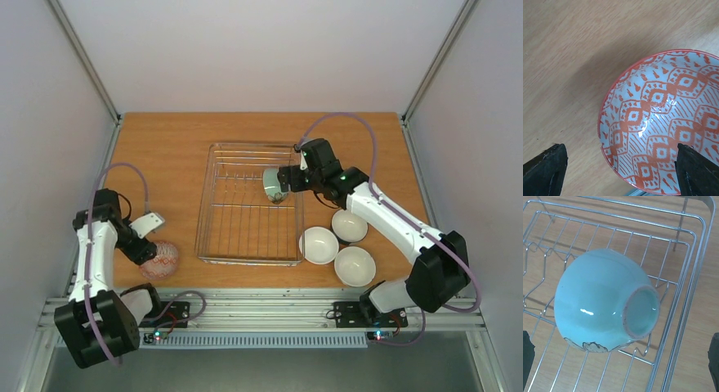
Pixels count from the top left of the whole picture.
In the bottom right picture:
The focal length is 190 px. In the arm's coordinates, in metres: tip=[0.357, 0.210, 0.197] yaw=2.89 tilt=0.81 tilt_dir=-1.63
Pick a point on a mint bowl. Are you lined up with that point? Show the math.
Mint bowl: at (604, 299)
Going straight down, the gripper lands at: (639, 342)
Error right in the picture ≈ -0.027 m
Error up in the picture ≈ 0.036 m
Picture right, in the arm's axes = (cos(yaw), sin(yaw)) = (cos(2.89), sin(2.89)) = (-0.969, 0.249)
Picture up, in the arm's axes = (-sin(yaw), cos(yaw)) = (-0.249, -0.969)
Move = error right * picture right + error up * picture up = -0.027 * (-0.969, 0.249) + 0.036 * (-0.249, -0.969) = (0.017, -0.042) m
New position = tip + move = (0.357, 0.210) + (0.017, -0.042) = (0.374, 0.168) m
Length of the move = sqrt(0.017^2 + (-0.042)^2) = 0.045 m
Lined up (within 0.02 m)? 0.045 >= 0.02, so no
